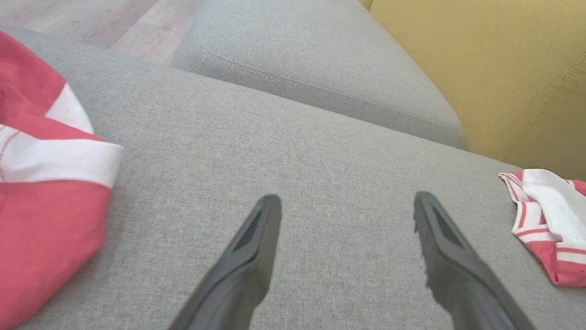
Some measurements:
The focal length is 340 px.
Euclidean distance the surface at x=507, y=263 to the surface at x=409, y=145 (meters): 0.178
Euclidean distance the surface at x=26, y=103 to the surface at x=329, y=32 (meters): 0.600
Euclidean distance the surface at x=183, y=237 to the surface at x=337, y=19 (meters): 0.779
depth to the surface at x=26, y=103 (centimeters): 21.5
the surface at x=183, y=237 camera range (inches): 7.7
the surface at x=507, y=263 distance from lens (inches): 9.9
